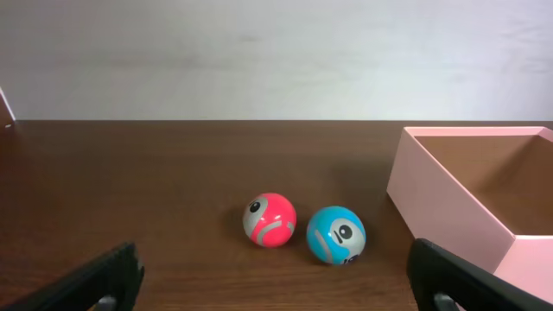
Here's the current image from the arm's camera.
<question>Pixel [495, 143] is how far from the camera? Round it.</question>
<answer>Approximately 36 centimetres.</answer>
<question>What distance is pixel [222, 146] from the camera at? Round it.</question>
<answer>Approximately 51 centimetres.</answer>
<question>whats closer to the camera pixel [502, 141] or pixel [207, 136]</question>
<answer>Pixel [502, 141].</answer>
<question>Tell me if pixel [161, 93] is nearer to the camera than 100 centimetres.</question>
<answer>Yes.</answer>
